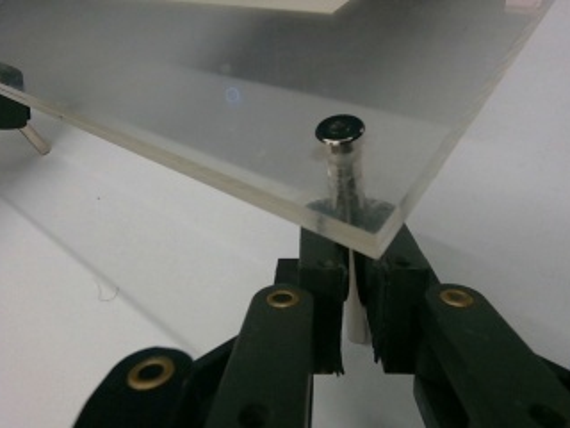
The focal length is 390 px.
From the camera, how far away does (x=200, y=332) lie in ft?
0.432

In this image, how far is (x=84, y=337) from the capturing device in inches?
5.81

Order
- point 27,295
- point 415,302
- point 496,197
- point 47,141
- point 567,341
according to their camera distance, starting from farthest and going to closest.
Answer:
point 47,141 > point 27,295 > point 496,197 > point 567,341 > point 415,302

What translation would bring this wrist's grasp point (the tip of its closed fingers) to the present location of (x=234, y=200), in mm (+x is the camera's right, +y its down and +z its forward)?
(-38, -12, 49)

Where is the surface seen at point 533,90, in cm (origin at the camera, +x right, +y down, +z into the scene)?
(9.4, -4.7, 13.9)

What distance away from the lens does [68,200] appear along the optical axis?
0.199 meters

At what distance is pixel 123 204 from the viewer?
0.599 feet

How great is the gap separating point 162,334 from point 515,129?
144 mm

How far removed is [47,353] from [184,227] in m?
0.067

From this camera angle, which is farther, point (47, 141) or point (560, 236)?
point (47, 141)

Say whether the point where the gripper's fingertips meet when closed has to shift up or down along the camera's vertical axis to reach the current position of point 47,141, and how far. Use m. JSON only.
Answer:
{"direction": "up", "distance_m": 0.049}

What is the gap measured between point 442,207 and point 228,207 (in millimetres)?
82

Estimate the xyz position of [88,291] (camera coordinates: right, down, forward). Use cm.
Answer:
(-7.8, 3.1, 16.0)

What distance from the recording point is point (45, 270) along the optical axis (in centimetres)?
17.6

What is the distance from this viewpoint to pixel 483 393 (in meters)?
0.046

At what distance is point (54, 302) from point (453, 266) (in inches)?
6.03

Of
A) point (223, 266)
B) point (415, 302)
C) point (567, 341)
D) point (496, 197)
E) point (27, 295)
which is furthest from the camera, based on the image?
point (27, 295)

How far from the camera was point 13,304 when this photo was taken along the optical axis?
0.171 metres

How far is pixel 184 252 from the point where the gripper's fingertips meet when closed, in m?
0.071

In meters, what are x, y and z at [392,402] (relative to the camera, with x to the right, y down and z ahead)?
(0.029, 0.050, 0.100)

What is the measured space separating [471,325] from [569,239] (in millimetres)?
71

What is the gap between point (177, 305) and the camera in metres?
0.141

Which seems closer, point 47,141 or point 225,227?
point 225,227

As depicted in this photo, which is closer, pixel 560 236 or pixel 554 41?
pixel 560 236

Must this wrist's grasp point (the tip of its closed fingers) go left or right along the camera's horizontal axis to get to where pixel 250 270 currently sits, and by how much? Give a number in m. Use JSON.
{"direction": "left", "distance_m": 0.030}

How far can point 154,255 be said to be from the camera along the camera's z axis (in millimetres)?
158

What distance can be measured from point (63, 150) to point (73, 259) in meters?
0.084
